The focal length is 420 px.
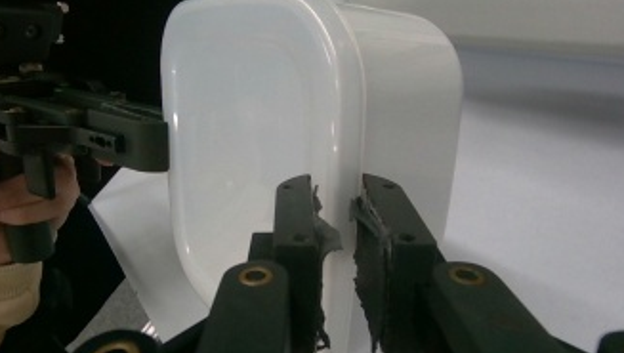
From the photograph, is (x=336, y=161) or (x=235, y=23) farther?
(x=235, y=23)

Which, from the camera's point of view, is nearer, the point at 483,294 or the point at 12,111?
the point at 483,294

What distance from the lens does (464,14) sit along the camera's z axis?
30.0 cm

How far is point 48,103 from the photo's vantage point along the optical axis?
19.0 centimetres

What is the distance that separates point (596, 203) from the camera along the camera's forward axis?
194mm

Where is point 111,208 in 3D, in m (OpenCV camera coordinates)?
(-0.219, 0.036, 0.444)

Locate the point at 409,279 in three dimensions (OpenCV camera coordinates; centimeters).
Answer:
(1.8, 1.9, 7.6)

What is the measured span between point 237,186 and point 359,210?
79 millimetres

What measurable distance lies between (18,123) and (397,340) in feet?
0.58

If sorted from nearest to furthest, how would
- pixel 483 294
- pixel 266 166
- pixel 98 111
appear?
1. pixel 483 294
2. pixel 266 166
3. pixel 98 111

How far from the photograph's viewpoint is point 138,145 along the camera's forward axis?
0.18m

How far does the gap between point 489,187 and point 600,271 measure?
0.07 meters

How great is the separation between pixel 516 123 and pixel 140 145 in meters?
0.20

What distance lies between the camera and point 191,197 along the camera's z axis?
0.18m

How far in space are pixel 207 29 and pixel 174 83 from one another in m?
0.03

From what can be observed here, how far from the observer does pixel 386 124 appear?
0.422 feet

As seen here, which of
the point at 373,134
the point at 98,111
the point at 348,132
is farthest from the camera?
the point at 98,111

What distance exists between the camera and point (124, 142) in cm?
17.8

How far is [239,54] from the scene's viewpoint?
0.490 ft

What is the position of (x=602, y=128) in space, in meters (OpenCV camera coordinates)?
(0.146, -0.024, 0.213)

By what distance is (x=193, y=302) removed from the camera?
11.80 inches

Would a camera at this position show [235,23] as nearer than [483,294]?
No
